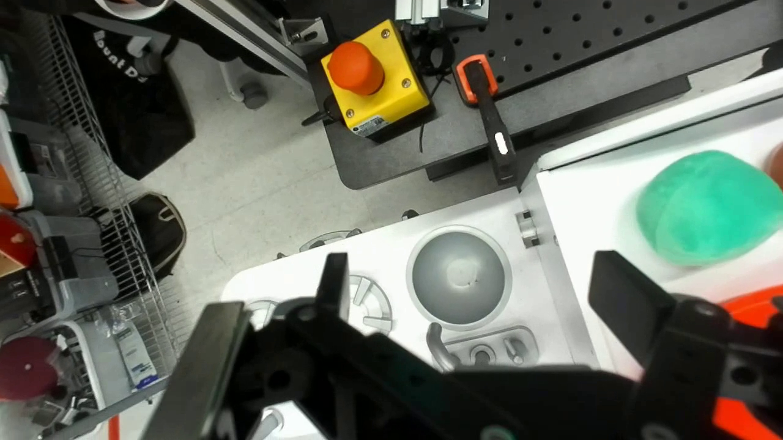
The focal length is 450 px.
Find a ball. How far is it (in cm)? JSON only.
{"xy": [709, 208], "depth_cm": 23.2}
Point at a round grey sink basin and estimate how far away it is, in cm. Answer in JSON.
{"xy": [459, 278], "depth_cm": 73.6}
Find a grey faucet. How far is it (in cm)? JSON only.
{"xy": [438, 348], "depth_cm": 56.2}
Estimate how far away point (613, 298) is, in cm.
14.8
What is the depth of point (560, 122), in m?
0.42
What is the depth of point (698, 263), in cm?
24.5
